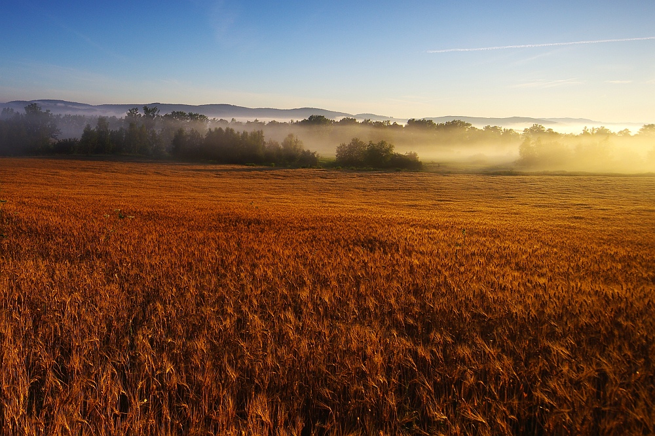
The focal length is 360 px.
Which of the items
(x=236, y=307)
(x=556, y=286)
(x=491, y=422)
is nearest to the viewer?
(x=491, y=422)

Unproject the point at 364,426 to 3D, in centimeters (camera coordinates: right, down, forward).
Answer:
(24, 133, 228)

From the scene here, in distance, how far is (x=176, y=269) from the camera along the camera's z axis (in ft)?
17.9

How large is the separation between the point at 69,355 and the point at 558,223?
59.6 ft

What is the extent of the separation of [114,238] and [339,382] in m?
7.12

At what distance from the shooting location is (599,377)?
8.58ft

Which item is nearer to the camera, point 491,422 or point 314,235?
point 491,422

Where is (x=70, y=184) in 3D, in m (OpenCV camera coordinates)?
(-24.57, -3.19, 34.12)

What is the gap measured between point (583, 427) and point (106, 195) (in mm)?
27410

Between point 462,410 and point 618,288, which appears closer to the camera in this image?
point 462,410

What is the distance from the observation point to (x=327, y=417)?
2303mm

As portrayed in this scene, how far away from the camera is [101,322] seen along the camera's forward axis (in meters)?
3.49

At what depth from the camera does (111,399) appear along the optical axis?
227 centimetres

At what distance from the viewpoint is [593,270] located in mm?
6324

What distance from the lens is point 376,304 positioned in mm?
4188

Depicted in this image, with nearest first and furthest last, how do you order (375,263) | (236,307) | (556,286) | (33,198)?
(236,307)
(556,286)
(375,263)
(33,198)

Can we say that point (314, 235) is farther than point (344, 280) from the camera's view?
Yes

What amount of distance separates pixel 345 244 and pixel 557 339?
17.8 feet

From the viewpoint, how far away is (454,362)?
292cm

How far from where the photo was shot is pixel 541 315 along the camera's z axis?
3881 mm

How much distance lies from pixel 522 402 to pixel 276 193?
114ft

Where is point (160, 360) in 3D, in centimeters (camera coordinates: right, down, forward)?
(-132, 112, 282)

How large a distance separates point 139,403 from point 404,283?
360 cm
